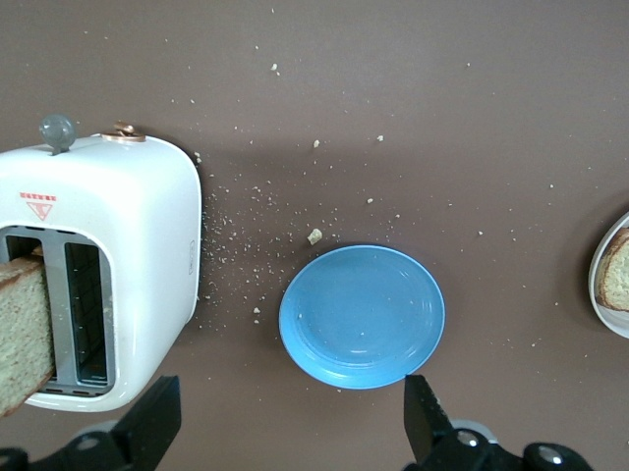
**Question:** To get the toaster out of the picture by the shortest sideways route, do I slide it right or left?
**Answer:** Left

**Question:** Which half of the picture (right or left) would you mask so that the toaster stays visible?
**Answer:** Right

